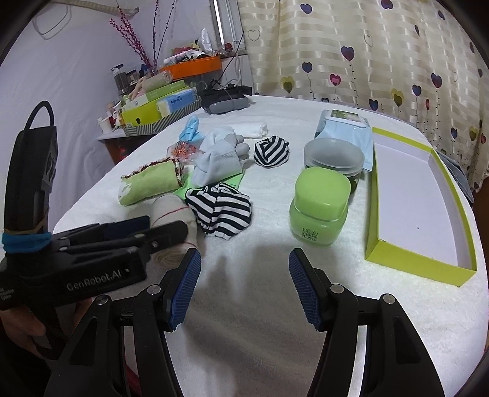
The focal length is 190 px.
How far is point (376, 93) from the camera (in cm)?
48.4
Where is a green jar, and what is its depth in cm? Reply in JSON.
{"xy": [319, 205], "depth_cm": 13.5}
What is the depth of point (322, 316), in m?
0.063
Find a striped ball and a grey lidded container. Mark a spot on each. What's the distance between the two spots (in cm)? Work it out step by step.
Striped ball: pixel (271, 151), depth: about 26.6 cm
Grey lidded container: pixel (333, 154), depth: about 17.7 cm
Gap in the image plane: about 5.9 cm
Depth gap = 26.6 - 17.7 = 8.9 cm
Straight-line distance = sqrt(gap in the image plane^2 + depth gap^2) = sqrt(5.9^2 + 8.9^2) = 10.7 cm
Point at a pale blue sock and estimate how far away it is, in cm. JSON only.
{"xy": [216, 159], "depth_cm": 22.4}
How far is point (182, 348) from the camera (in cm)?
11.4
